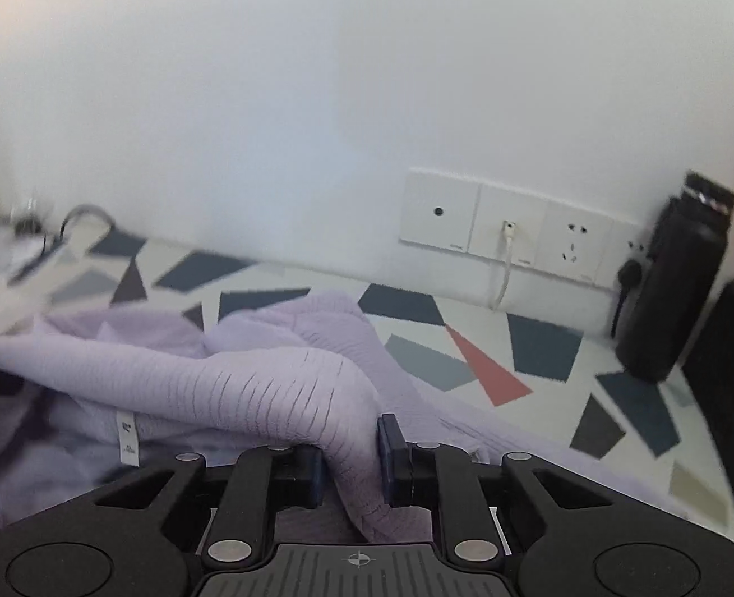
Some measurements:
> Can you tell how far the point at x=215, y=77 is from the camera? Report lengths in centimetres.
Around 47.7 centimetres.
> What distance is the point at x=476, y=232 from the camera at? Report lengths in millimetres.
Estimated at 504 millimetres.
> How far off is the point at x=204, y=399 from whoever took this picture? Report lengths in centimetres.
It's roughly 10.5 centimetres from the lens.
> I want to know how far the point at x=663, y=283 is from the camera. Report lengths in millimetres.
396 millimetres or so.
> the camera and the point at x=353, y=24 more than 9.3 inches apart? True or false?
true
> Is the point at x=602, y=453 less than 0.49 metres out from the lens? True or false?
true
